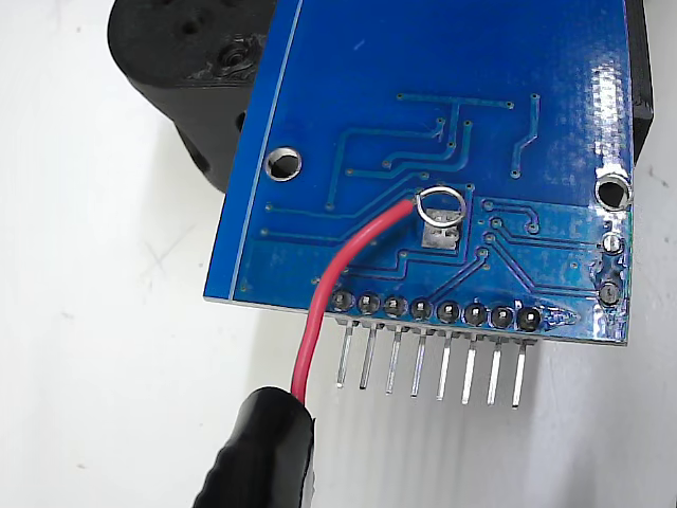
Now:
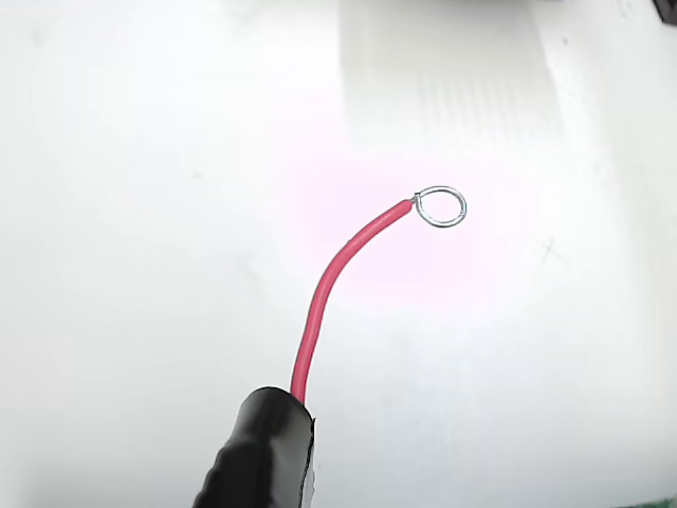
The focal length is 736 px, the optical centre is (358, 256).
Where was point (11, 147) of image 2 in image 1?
out of view
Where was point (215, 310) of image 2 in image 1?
out of view
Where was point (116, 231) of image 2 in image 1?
out of view
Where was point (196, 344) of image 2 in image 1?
out of view
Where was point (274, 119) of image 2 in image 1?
[161, 426]
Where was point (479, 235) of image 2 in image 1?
out of view
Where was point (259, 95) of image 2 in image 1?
[150, 387]
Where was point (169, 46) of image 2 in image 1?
[72, 287]
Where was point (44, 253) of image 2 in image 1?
out of view
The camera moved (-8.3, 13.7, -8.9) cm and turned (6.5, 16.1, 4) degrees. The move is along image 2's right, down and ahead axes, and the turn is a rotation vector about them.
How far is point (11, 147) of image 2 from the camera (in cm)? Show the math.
Same point in image 1: out of view, so can't triangulate
Depth ≈ 26.8 cm
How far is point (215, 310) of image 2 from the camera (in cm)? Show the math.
Same point in image 1: out of view, so can't triangulate
Depth ≈ 24.2 cm
